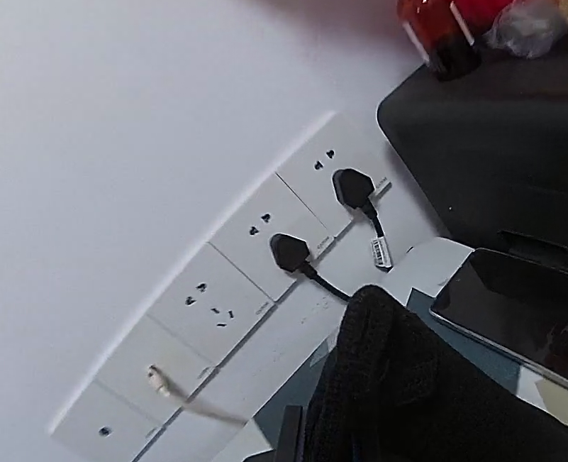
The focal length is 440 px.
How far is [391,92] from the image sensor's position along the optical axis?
0.36 metres

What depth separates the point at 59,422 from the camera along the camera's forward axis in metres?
0.34

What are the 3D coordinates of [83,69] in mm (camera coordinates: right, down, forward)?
(-149, -122, 285)

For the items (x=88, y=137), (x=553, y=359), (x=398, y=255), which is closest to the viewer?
(x=553, y=359)

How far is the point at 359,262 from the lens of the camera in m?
0.39

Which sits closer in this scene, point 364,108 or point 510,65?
point 510,65

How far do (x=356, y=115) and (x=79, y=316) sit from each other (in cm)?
28.0

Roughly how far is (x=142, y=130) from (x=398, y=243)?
0.24 m

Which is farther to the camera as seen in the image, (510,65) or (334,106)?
(334,106)

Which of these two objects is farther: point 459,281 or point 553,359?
point 459,281

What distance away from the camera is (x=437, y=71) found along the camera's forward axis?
287 mm

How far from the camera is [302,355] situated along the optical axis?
15.49 inches

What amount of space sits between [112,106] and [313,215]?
18.5 cm

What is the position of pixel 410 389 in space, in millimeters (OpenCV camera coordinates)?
(33, 42, 107)

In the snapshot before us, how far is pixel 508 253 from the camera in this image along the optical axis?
1.044ft

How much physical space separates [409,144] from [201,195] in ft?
0.54

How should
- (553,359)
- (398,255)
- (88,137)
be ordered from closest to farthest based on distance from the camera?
(553,359) → (88,137) → (398,255)

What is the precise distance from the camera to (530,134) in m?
0.21

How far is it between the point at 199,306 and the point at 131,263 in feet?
0.22

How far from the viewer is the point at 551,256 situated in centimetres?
26.6

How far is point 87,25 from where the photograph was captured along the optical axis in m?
0.28

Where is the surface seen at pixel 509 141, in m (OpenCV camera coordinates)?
(0.128, -0.056, 0.227)

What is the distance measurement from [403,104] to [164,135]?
0.585 ft
